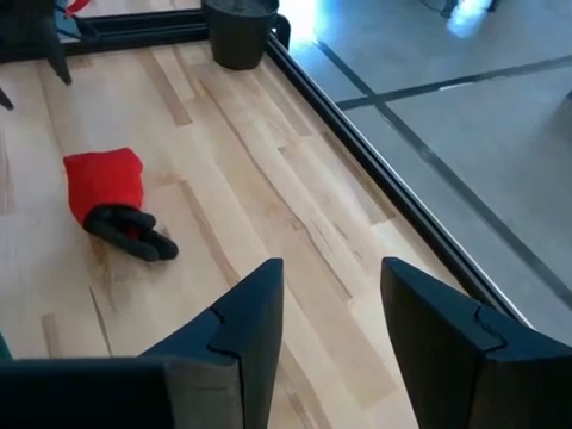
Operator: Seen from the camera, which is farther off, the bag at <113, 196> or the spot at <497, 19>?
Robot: The spot at <497, 19>.
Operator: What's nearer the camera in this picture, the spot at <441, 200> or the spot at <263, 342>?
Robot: The spot at <263, 342>.
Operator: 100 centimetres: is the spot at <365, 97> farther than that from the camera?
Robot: Yes.
